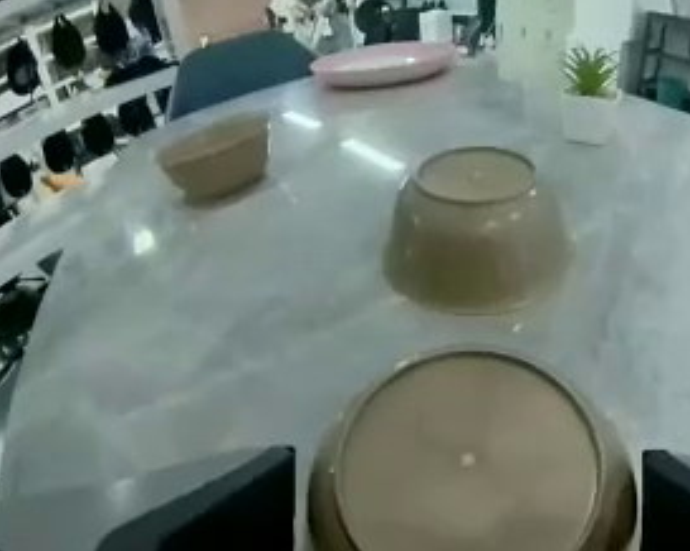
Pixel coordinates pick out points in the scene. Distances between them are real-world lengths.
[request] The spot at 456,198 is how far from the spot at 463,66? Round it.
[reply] About 55 cm
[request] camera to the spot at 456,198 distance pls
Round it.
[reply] About 18 cm
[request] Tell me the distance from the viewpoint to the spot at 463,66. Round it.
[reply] About 60 cm
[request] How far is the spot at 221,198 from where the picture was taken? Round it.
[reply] About 35 cm
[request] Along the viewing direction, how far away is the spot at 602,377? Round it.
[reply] About 14 cm
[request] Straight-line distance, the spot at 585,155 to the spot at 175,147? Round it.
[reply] About 39 cm
